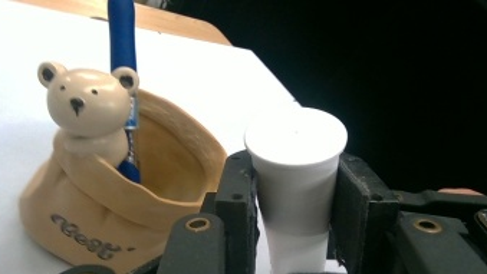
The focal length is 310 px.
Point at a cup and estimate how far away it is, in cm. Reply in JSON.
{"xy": [296, 135], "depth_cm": 9.5}
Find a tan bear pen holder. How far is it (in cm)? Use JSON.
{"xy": [98, 218], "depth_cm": 13.4}
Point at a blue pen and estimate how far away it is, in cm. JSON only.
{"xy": [125, 42], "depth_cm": 14.2}
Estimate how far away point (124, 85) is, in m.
0.117
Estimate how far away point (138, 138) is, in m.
0.180
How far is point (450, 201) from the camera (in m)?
0.155
